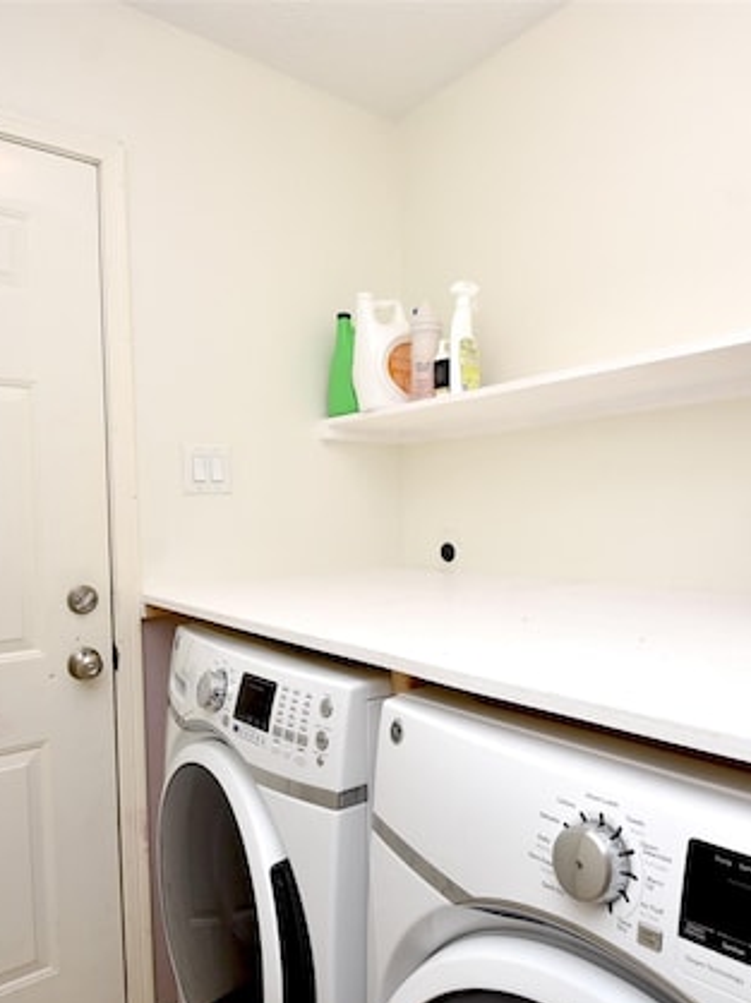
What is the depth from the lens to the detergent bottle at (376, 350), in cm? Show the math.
Edge pixels: (368, 292), (370, 411)
Physical size across the line of sight ≈ 32.6 cm
Size in pixels = √((370 − 368)² + (411 − 292)²) = 119 px
Focal length ≈ 670 px
Distance = focal length × physical size ÷ size in pixels = 670 × 32.6 ÷ 119 = 183.5 cm
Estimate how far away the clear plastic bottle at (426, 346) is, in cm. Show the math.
Edge pixels: (424, 304), (426, 398)
Physical size across the line of sight ≈ 24.9 cm
Size in pixels = √((426 − 424)² + (398 − 304)²) = 94 px
Distance = focal length × physical size ÷ size in pixels = 670 × 24.9 ÷ 94 = 177.5 cm
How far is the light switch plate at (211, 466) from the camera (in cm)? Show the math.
Edge pixels: (209, 444), (209, 494)
Physical size across the line of sight ≈ 13.4 cm
Size in pixels = 494 − 444 = 50 px
Distance = focal length × physical size ÷ size in pixels = 670 × 13.4 ÷ 50 = 179.6 cm
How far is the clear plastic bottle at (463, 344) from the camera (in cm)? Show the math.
Edge pixels: (462, 281), (465, 392)
Physical size across the line of sight ≈ 28.0 cm
Size in pixels = √((465 − 462)² + (392 − 281)²) = 111 px
Distance = focal length × physical size ÷ size in pixels = 670 × 28.0 ÷ 111 = 169.0 cm
